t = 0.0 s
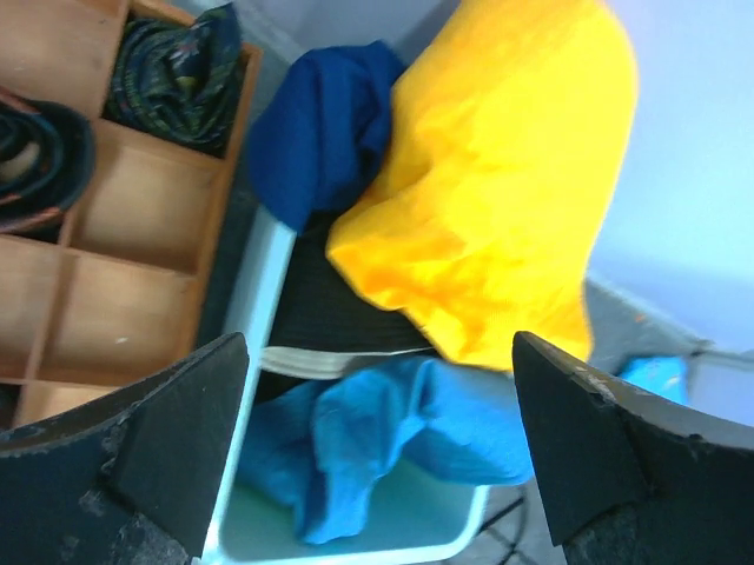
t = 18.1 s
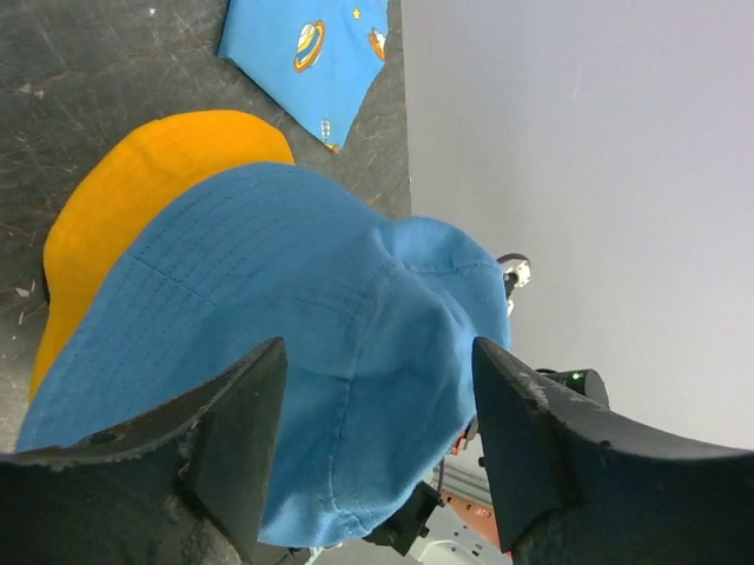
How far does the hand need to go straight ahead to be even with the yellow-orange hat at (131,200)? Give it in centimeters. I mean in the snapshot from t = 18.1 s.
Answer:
Around 8.4 centimeters.
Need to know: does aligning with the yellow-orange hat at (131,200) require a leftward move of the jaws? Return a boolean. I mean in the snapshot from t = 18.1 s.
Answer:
True
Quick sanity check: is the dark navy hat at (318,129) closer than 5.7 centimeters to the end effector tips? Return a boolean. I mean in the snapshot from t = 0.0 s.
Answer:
False
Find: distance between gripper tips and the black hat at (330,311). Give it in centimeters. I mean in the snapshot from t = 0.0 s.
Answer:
Around 13.1 centimeters.
